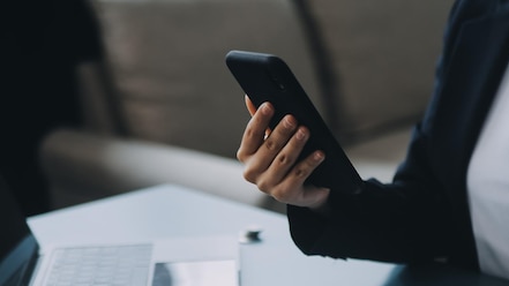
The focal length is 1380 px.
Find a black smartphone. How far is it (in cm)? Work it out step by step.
Location: (300, 106)
Opposite edges: (241, 51), (357, 192)
Span in pixels = √((357 - 241)² + (192 - 51)²) = 183 px
Physical span ≈ 16.3 cm
Distance = focal length · physical span / span in pixels = 1380 · 16.3 / 183 = 122.9 cm
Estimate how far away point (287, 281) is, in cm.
139.7
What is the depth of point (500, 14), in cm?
155.9
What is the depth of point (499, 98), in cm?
155.3
